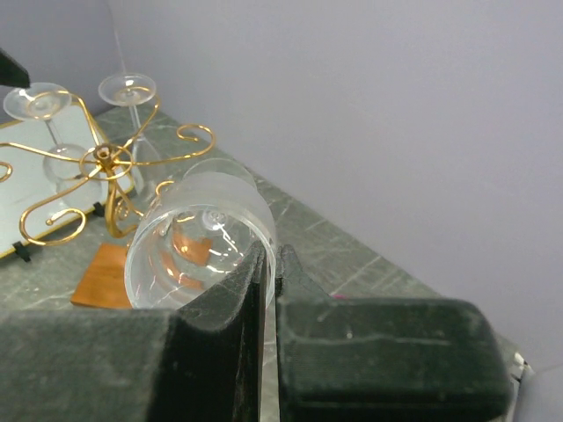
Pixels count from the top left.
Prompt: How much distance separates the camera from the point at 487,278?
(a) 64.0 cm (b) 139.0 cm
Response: a

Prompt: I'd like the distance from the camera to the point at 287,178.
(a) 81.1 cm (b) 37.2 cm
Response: a

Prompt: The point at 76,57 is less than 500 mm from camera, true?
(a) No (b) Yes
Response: a

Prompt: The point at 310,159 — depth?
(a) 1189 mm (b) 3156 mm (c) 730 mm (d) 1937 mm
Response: c

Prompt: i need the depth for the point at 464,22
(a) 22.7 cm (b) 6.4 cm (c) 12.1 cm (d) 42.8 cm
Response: d

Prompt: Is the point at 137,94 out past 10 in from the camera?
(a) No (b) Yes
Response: b

